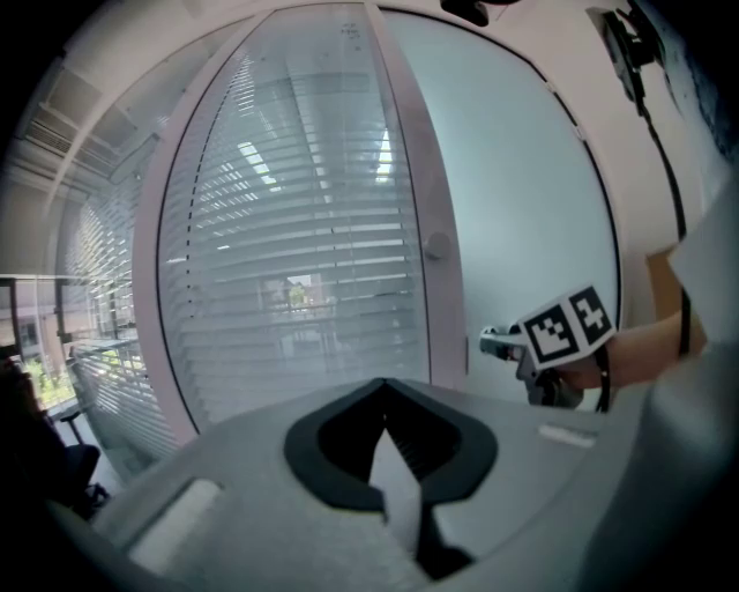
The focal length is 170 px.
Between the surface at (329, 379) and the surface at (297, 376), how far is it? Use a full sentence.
The estimated distance from the surface at (329, 379) to the surface at (297, 376) is 1.6 inches.
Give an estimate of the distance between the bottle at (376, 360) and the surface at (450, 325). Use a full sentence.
I can't answer that: there isn't a bottle in the photo.
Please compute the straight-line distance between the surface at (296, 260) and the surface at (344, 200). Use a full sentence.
In the real scene, the surface at (296, 260) and the surface at (344, 200) are separated by 3.6 inches, point to point.
